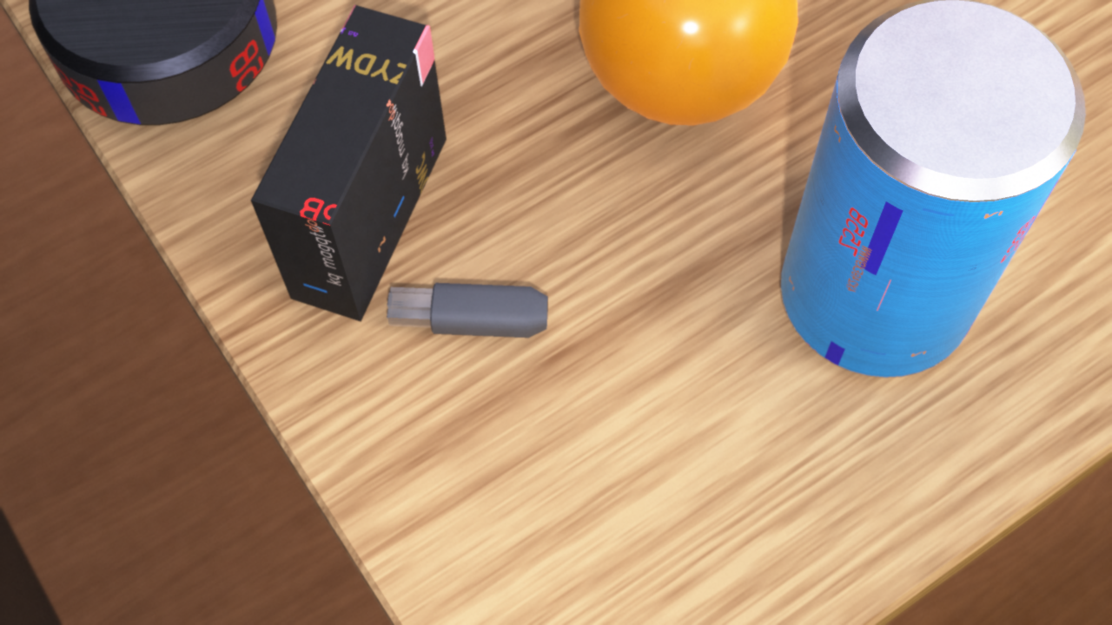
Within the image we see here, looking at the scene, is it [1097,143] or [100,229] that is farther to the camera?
[100,229]

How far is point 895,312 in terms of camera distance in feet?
1.36

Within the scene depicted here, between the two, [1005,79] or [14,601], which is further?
[14,601]

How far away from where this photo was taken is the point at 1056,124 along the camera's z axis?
36.0 centimetres

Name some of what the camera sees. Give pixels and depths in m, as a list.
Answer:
- can (926, 181): 0.355 m

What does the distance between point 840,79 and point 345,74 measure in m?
0.16

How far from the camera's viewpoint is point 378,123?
0.43 m

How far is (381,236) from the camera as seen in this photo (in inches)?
18.29

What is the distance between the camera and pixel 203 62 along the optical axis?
484mm

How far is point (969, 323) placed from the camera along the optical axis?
438 millimetres

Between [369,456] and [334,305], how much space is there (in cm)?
5.4

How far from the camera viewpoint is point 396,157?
17.87 inches

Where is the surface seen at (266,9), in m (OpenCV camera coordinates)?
(-0.107, -0.112, 0.506)

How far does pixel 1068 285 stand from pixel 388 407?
238mm

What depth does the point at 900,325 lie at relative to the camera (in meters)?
0.42

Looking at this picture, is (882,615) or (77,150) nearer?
(882,615)

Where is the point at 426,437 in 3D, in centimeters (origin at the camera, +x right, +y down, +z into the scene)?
(-4.3, 4.1, 45.3)

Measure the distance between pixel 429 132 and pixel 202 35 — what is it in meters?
0.09
